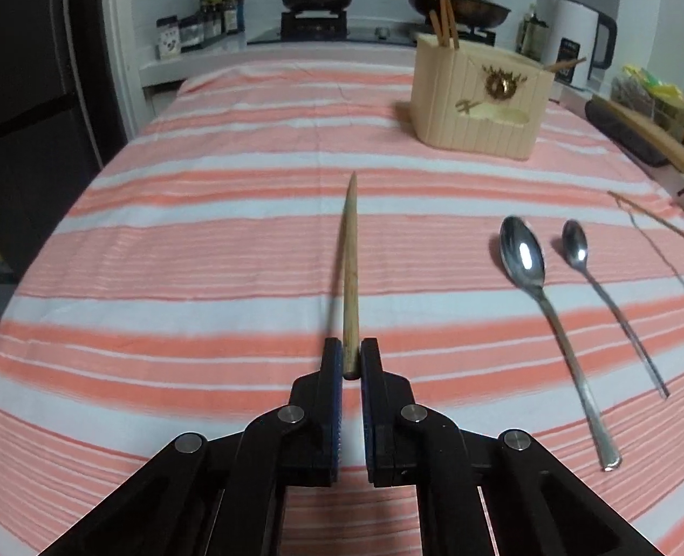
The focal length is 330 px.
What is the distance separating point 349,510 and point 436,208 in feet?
0.790

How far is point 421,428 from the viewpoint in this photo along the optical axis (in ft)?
0.221

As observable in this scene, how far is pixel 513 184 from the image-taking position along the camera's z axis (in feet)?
1.051

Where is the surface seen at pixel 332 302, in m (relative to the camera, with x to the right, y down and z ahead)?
(-0.006, 0.015, 0.210)

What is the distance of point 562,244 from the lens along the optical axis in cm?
25.6

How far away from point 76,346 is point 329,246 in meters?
0.202

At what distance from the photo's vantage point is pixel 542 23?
78.1 centimetres

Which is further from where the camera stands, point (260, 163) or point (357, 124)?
point (357, 124)

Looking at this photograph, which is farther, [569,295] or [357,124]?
[357,124]

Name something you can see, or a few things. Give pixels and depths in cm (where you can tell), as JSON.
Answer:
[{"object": "pink-and-white striped cloth", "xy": [189, 284], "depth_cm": 21.5}, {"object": "tapered wooden chopstick", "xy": [349, 279]}, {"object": "cream ribbed utensil holder", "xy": [480, 101], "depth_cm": 31.6}, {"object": "smaller steel spoon", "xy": [599, 284], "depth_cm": 22.5}, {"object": "large steel spoon", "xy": [545, 306], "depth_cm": 20.9}]

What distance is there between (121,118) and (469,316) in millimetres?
806

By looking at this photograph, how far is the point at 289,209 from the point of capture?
0.894 feet

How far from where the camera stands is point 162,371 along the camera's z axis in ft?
0.558

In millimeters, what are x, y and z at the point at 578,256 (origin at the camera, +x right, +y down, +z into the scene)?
(201, -16, 232)

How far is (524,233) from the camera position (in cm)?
23.0

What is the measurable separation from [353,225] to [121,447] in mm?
213

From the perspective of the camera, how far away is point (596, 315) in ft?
0.663

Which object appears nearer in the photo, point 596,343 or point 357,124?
point 596,343
